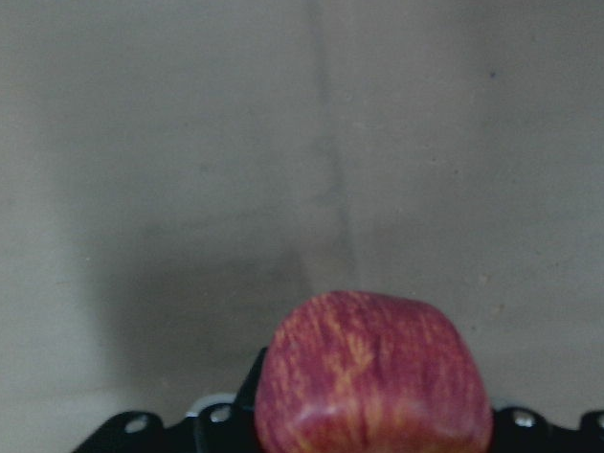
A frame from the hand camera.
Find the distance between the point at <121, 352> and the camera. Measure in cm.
17.9 centimeters
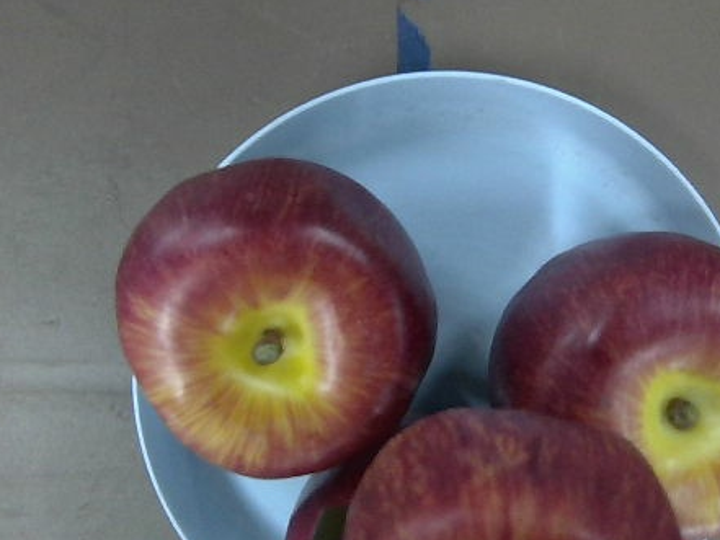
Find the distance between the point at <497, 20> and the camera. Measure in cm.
22.4 centimeters
